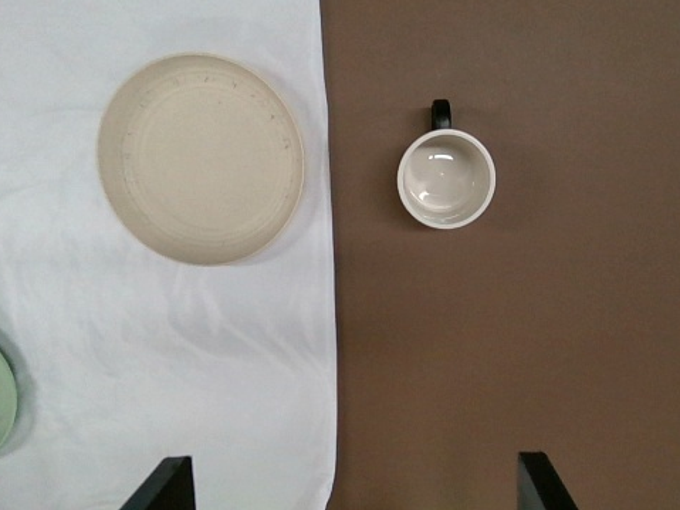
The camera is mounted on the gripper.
How much is the width of the gray plate (millimeters)? No need to be exact.
Roughly 230 millimeters.

Estimate the camera's range to the white mug. Give it in millimeters. No need to be exact.
Roughly 604 millimeters.

Distance from the gray plate at (200, 156) to the white mug at (445, 181) (millimeters)? No need to be exact.
Roughly 272 millimeters.

